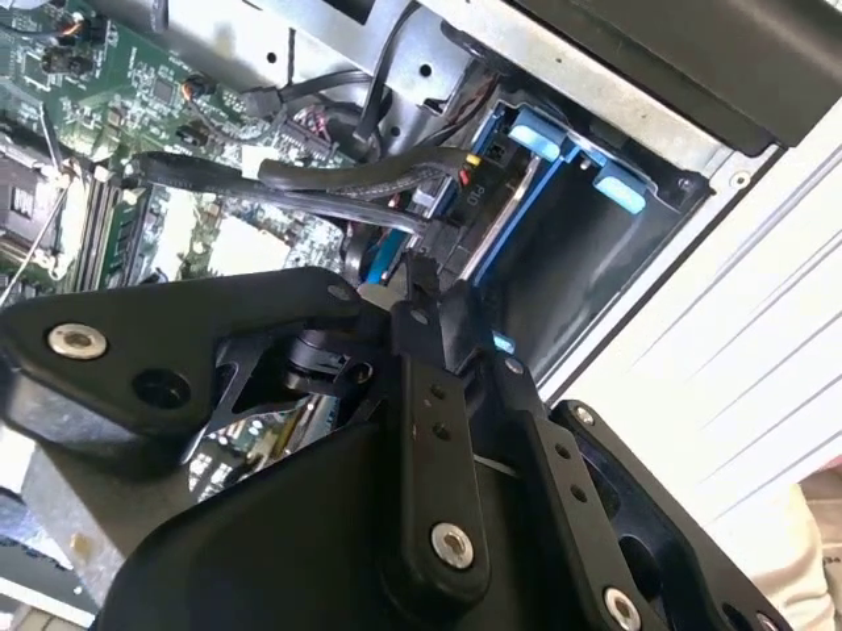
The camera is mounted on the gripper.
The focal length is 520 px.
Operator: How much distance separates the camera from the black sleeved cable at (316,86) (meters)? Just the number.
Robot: 0.275
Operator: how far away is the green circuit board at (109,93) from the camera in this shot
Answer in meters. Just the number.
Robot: 0.308
